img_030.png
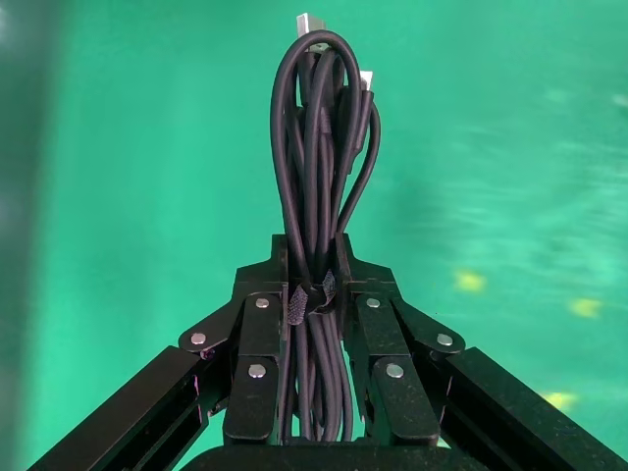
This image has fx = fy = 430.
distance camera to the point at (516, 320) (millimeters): 283
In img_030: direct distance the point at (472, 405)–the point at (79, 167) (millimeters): 336
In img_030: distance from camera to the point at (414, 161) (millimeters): 289
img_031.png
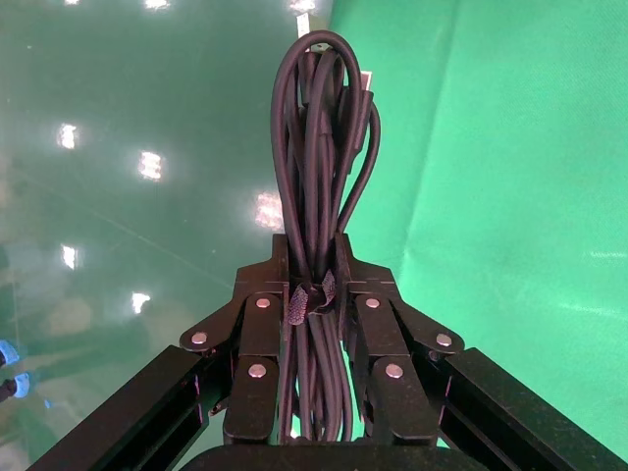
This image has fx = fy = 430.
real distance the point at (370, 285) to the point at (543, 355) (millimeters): 262
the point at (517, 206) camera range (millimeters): 320
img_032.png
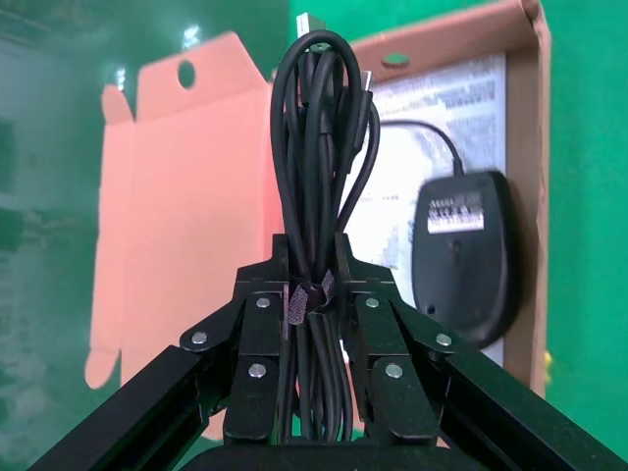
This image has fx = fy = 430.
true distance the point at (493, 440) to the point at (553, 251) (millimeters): 173
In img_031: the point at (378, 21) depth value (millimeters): 346
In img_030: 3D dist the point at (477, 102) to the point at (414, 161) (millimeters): 52
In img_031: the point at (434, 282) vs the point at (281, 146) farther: point at (434, 282)
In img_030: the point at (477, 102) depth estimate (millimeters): 276
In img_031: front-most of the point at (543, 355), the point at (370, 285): point at (370, 285)
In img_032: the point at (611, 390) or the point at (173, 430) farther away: point at (611, 390)
